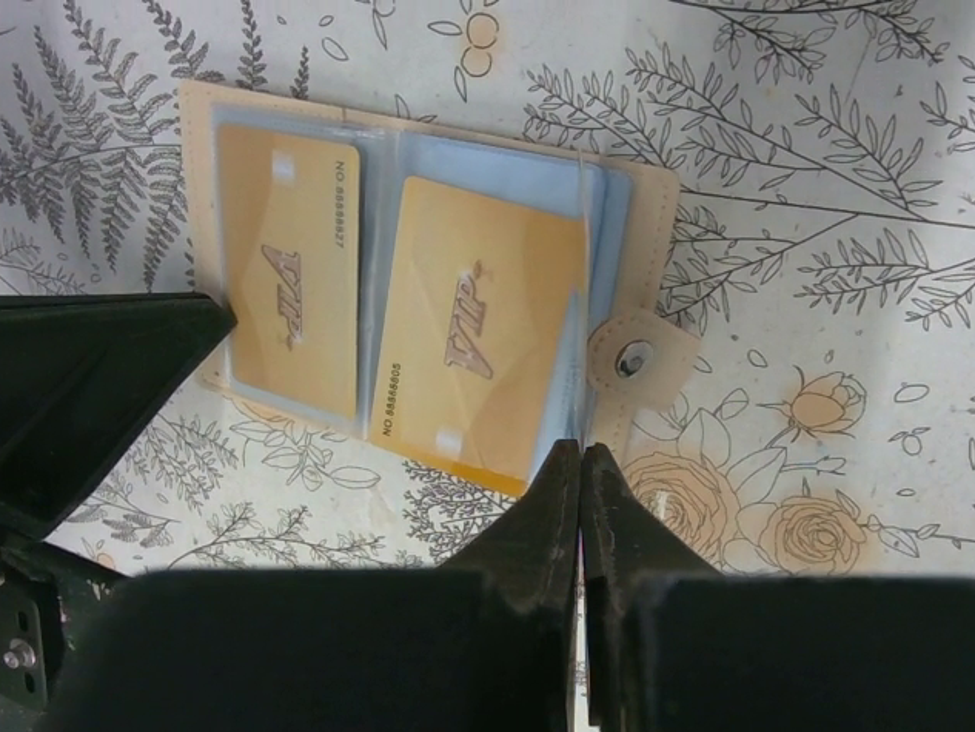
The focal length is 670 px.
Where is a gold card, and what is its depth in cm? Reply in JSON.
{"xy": [288, 176], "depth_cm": 20.2}
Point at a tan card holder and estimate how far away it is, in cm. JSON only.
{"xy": [636, 338], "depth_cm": 18.7}
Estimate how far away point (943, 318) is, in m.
0.164
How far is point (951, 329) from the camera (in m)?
0.164
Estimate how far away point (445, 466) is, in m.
0.209
